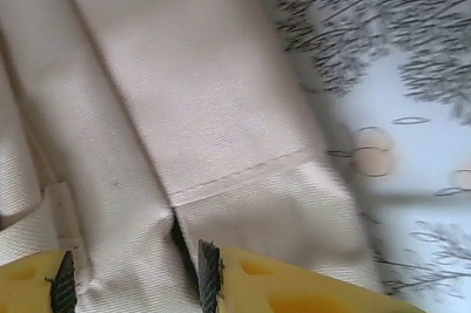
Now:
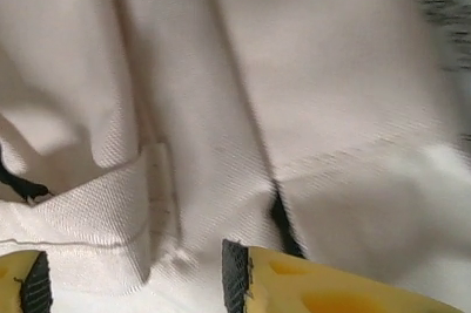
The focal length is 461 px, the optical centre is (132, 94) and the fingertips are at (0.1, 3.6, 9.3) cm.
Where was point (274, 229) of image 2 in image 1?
[175, 253]
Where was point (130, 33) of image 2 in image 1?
[20, 83]
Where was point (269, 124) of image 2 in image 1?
[160, 156]
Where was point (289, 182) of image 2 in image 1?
[184, 207]
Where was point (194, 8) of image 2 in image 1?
[79, 55]
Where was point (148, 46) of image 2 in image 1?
[38, 95]
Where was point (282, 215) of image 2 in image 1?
[180, 239]
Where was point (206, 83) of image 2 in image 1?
[97, 123]
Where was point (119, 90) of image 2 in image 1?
[13, 137]
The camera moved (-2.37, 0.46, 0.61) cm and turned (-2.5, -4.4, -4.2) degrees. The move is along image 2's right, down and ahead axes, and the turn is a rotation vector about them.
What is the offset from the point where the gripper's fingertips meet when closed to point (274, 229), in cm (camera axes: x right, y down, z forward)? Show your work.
In image 1: (175, 253)
Lens distortion: small
Without the rotation = (175, 253) rotated by (2.5, 4.4, 4.2) degrees = (199, 236)
Shift in x = 199 − 274 = -75 px
Pixels from centre = 199 − 132 = 67 px
Depth = (focal length × move right − pixels from centre × move ahead) ÷ shift = (461 × (-2.37) − 67 × 0.61) ÷ (-75) = (-1092.57 − 40.87) ÷ (-75) = -1133.44 ÷ (-75) = 15.1 cm
Right of the camera = (x − centre x) × depth ÷ focal length = (274 − 132) × 15.1 ÷ 461 = 4.7 cm
Down from the camera = (y − centre y) × depth ÷ focal length = (229 − 94) × 15.1 ÷ 461 = 4.4 cm
Offset = (right, down, depth) − fingertips = (4.7, 4.4, 15.1) − (0.1, 3.6, 9.3) = (4.6, 0.8, 5.8) cm
Between the fingers? no
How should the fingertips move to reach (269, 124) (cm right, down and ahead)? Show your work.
In image 1: (160, 156)
Lens distortion: small
Without the rotation = (160, 156) rotated by (2.5, 4.4, 4.2) degrees = (192, 139)
Shift in x = 192 − 269 = -77 px
Pixels from centre = 192 − 132 = 60 px
Depth = (focal length × move right − pixels from centre × move ahead) ÷ shift = (461 × (-2.37) − 60 × 0.61) ÷ (-77) = (-1092.57 − 36.6) ÷ (-77) = -1129.17 ÷ (-77) = 14.7 cm
Right of the camera = (x − centre x) × depth ÷ focal length = (269 − 132) × 14.7 ÷ 461 = 4.4 cm
Down from the camera = (y − centre y) × depth ÷ focal length = (124 − 94) × 14.7 ÷ 461 = 1.0 cm
Offset = (right, down, depth) − fingertips = (4.4, 1.0, 14.7) − (0.1, 3.6, 9.3) = (4.3, -2.6, 5.4) cm
Between the fingers? no
